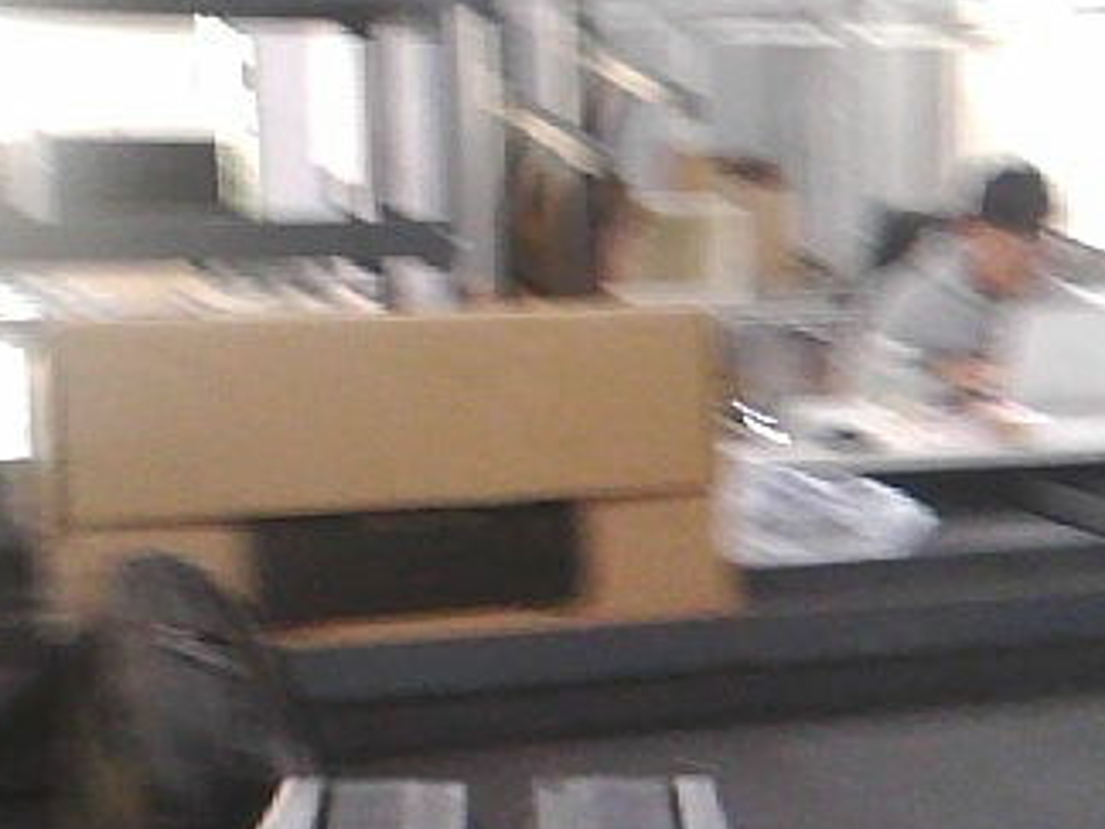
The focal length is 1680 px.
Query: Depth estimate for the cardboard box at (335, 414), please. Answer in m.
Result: Approx. 1.121 meters
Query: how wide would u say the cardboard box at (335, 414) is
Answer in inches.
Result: Approx. 5.1 inches
